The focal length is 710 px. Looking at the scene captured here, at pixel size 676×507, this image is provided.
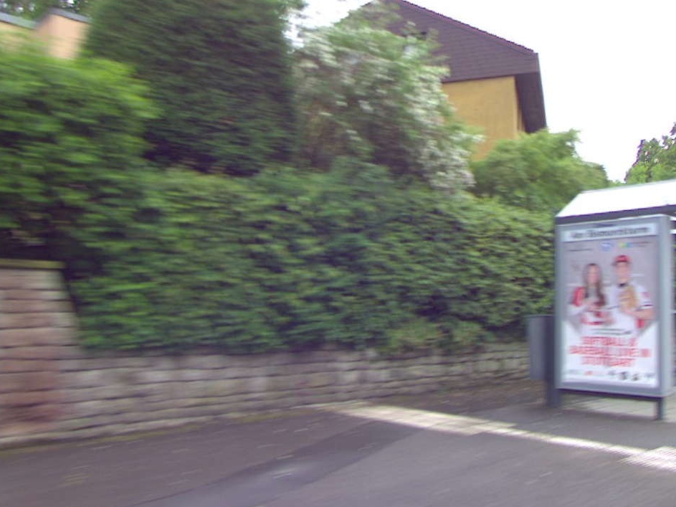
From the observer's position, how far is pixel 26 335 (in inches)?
255

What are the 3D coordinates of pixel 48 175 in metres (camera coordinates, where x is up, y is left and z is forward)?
(0.70, 2.70, 6.57)

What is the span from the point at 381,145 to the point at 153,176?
4.80 meters

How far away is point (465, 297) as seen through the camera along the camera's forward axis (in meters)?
10.9

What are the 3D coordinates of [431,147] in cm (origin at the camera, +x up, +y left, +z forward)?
(150, -137, 1070)

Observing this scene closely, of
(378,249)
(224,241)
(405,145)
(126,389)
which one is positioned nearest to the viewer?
(126,389)

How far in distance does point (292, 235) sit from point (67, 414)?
324 centimetres

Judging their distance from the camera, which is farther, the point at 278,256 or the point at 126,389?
the point at 278,256

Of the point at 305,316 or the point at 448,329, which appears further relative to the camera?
the point at 448,329

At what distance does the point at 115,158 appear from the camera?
699cm

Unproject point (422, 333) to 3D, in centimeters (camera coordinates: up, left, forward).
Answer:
(-110, -120, 1019)

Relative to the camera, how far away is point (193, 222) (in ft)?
25.0

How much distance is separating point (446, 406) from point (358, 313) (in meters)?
1.59

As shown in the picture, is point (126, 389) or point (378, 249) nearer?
point (126, 389)

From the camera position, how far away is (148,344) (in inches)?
286

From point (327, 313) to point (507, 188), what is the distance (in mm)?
6637

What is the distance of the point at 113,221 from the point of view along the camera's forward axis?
22.8 feet

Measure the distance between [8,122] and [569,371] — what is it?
6950mm

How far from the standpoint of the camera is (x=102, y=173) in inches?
268

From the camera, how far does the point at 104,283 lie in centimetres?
715

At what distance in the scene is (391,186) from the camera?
11.1 metres

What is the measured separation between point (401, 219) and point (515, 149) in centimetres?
418

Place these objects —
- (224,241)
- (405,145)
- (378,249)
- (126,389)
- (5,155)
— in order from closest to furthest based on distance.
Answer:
(5,155), (126,389), (224,241), (378,249), (405,145)
